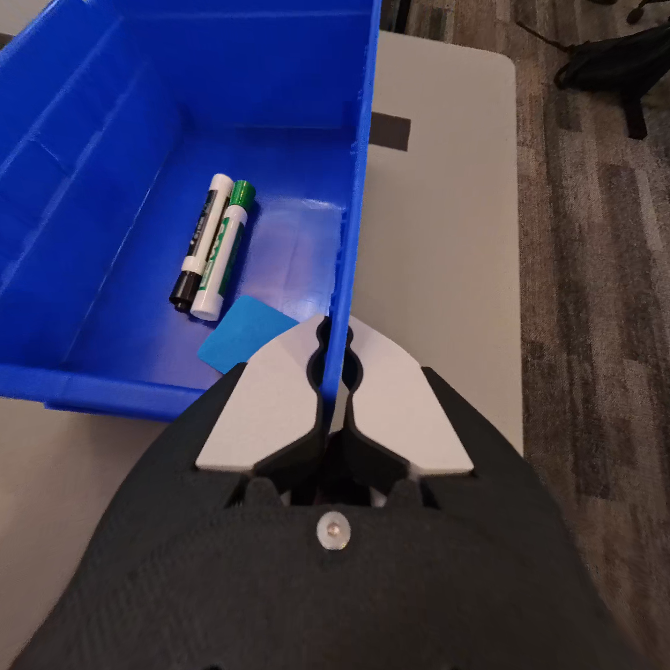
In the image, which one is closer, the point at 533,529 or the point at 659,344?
the point at 533,529

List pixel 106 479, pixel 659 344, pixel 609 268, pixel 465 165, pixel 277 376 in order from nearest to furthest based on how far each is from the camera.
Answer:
1. pixel 277 376
2. pixel 106 479
3. pixel 465 165
4. pixel 659 344
5. pixel 609 268

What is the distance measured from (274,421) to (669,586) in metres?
1.476

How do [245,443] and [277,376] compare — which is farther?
[277,376]

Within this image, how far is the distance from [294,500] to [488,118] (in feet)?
1.392

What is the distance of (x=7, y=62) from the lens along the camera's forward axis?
0.160 m

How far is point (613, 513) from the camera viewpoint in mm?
899

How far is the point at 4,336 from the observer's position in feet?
0.546

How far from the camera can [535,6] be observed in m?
1.728

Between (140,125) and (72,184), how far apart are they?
0.288ft

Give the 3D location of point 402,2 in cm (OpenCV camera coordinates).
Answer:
(31.7, -155.1, 131.3)

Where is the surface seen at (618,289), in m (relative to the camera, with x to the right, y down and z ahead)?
(1.160, -0.185, 1.150)

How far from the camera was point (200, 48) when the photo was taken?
0.749ft

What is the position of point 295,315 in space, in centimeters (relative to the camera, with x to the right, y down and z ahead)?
(-2.9, -1.4, 20.6)

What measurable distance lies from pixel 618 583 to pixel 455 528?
1.346 m

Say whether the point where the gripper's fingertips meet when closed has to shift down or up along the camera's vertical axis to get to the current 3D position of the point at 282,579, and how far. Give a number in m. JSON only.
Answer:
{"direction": "down", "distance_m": 0.046}

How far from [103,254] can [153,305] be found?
0.198ft

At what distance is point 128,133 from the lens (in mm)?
231

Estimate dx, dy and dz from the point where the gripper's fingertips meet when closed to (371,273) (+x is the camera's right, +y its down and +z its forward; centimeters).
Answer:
(3.3, -4.7, 10.5)

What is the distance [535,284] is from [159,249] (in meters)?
1.325

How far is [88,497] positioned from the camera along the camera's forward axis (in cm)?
18.6

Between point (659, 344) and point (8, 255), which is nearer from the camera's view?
point (8, 255)

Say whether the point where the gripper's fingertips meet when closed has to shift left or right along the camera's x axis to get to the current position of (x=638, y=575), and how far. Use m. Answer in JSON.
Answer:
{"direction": "right", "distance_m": 0.917}

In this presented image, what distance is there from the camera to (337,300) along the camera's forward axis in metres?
0.113

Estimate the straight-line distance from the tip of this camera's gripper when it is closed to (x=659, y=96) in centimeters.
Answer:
260.1

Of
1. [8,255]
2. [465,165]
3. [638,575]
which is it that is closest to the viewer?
[8,255]

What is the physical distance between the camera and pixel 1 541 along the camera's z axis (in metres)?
0.176
